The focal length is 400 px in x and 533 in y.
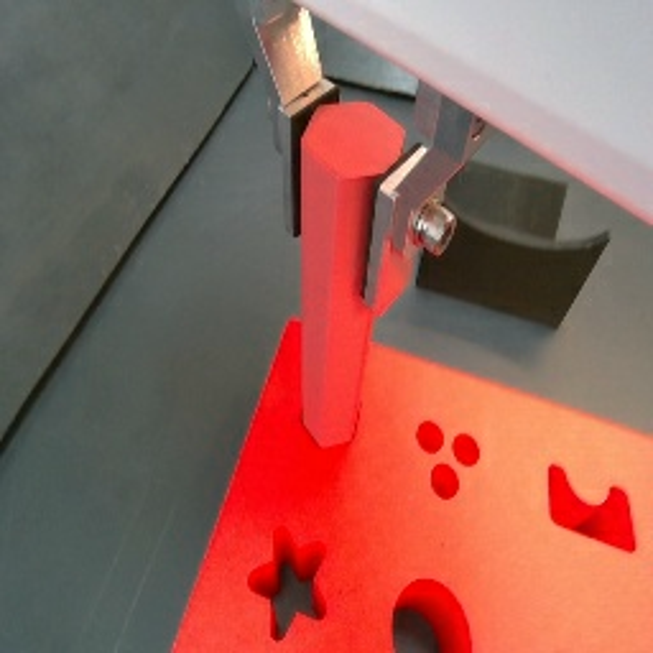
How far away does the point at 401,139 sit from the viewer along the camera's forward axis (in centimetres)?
12.3

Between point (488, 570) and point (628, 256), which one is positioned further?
point (628, 256)

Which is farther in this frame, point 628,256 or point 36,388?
point 628,256

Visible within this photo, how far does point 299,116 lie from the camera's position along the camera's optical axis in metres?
0.127

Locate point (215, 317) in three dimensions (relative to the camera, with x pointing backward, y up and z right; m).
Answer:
(-0.323, 0.007, -0.083)

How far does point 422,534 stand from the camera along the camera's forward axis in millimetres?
198

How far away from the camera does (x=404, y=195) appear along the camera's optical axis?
0.109m

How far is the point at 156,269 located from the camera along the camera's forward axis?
0.347 meters

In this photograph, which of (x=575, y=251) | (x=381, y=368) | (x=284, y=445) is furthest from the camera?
(x=575, y=251)

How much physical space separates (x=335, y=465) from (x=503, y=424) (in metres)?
0.099

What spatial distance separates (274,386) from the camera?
0.237 meters

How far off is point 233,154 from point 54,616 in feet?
1.116

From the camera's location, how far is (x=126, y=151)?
363mm

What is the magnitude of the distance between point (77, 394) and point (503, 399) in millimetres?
289

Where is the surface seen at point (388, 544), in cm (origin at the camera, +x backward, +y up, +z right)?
(-19.5, -7.9, 3.4)

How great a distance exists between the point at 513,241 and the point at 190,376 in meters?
0.249

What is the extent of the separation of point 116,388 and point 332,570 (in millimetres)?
192

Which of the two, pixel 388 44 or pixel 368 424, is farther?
pixel 368 424

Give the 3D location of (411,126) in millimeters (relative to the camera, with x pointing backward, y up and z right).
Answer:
(-465, 178, 109)

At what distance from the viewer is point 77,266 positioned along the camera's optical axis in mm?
315

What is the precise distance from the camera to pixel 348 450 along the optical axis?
8.59 inches

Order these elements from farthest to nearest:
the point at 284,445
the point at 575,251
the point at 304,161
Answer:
the point at 575,251, the point at 284,445, the point at 304,161

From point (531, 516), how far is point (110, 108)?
0.401 metres
